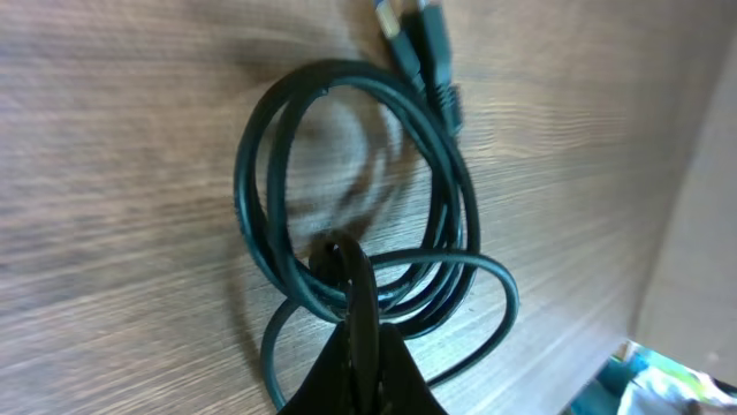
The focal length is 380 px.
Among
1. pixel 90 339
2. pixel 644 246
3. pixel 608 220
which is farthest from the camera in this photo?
pixel 644 246

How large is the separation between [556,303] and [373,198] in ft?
0.985

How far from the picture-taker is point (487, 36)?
19.8cm

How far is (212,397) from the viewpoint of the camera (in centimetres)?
15.5

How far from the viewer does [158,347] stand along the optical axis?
0.442 feet

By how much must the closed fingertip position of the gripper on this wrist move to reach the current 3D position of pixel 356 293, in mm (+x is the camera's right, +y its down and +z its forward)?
(-2, -14, -6)

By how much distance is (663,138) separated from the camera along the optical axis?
1.504 ft

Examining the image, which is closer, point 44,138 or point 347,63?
point 44,138

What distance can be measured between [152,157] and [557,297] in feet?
1.281

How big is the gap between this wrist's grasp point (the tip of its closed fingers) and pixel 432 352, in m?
0.180

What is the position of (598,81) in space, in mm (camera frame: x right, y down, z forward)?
(184, -102, 297)

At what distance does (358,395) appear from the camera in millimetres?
68

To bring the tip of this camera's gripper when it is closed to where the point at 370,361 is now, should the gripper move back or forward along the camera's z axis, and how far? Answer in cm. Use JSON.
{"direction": "back", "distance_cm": 2.2}

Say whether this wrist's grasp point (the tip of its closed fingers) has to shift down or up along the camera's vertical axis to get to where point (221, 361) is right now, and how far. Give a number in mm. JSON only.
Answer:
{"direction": "down", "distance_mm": 29}

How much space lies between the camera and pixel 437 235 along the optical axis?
0.552 feet

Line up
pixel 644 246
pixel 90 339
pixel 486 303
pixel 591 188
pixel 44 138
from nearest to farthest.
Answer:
pixel 44 138 → pixel 90 339 → pixel 486 303 → pixel 591 188 → pixel 644 246

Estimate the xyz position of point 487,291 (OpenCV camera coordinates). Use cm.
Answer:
(8.9, 6.2, 28.1)

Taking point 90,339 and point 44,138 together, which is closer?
point 44,138

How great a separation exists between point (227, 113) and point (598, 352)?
2.122 feet

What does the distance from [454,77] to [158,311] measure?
168mm

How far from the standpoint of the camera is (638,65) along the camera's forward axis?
34.1 centimetres

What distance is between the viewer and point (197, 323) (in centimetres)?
14.2

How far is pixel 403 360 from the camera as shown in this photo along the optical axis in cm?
7.2

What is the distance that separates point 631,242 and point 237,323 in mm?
538

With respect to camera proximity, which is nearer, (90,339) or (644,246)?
(90,339)

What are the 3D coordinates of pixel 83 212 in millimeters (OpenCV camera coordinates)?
(-84, 1, 109)
